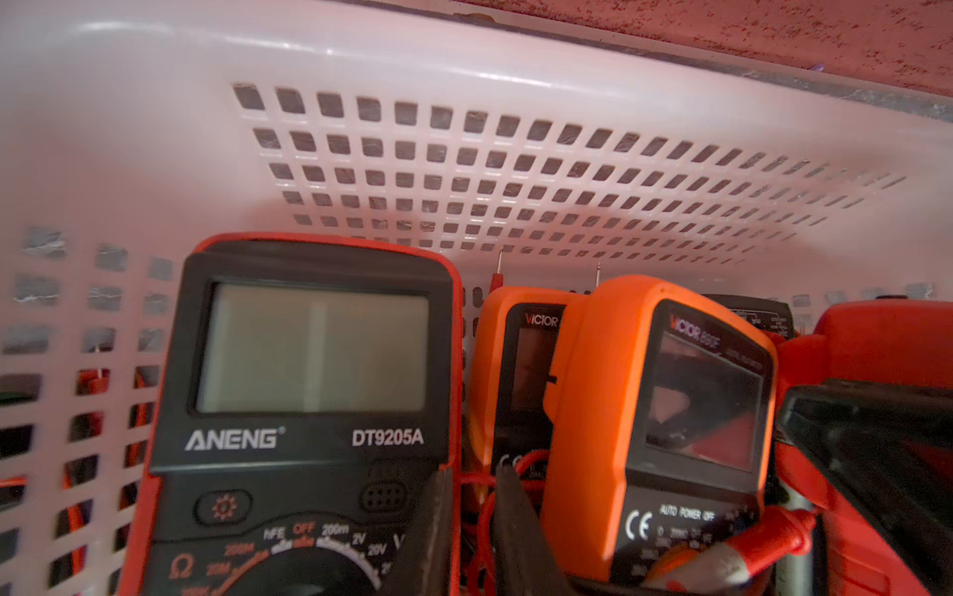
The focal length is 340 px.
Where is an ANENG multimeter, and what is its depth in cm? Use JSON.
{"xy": [306, 433], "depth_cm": 9.6}
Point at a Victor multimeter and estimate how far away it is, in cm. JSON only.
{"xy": [660, 392], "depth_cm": 9.8}
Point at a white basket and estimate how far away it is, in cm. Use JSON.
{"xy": [789, 187], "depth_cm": 14.0}
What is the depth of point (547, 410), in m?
0.116
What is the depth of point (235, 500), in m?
0.087
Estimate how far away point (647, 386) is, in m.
0.096
